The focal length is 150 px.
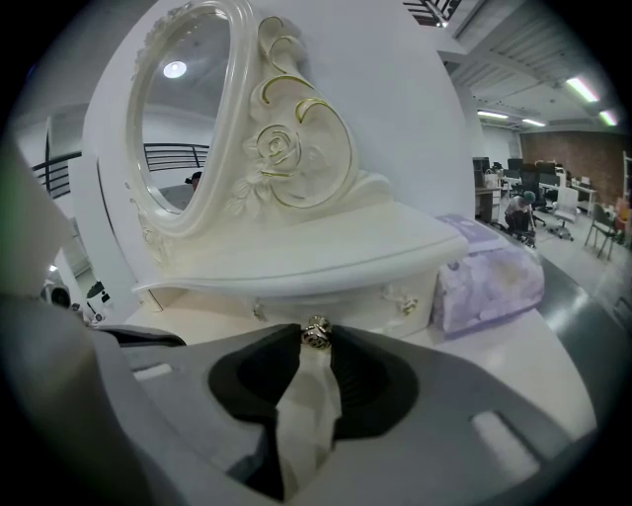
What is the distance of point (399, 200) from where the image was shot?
0.186m

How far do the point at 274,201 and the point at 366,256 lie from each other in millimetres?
171

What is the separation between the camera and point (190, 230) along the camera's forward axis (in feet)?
0.817

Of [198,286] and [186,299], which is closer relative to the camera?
[198,286]

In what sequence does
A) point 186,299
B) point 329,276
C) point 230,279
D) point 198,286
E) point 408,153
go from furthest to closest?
point 186,299
point 408,153
point 198,286
point 230,279
point 329,276

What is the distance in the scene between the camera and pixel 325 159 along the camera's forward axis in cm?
15.9

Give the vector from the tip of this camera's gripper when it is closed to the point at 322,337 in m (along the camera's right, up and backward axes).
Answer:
(0.011, -0.008, 0.008)

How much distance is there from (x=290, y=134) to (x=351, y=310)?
0.188 metres

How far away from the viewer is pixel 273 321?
124 mm

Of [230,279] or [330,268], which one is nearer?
[330,268]

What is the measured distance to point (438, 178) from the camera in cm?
16.3

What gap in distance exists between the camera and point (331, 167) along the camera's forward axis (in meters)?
0.161

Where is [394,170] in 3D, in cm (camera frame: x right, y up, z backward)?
(10.4, 11.1, -17.2)

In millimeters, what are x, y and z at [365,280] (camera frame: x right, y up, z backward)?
(22, -13, -66)

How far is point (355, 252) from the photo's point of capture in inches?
3.03

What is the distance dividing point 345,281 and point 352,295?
3.8 cm

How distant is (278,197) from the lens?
188 mm

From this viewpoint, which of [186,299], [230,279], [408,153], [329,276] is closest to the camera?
[329,276]

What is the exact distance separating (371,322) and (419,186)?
0.190 m

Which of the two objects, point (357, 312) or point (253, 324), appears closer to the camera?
point (357, 312)

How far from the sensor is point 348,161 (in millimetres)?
151

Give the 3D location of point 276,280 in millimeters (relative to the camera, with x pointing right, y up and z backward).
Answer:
(-22, -15, -78)

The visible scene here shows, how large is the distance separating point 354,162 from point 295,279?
14.9 cm

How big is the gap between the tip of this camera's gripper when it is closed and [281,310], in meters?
0.025

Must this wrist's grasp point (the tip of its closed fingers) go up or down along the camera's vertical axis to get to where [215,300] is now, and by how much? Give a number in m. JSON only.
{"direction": "down", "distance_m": 0.047}

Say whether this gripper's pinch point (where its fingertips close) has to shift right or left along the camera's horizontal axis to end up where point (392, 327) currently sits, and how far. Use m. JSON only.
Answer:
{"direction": "right", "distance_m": 0.066}

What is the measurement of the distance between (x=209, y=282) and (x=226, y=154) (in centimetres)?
17.9
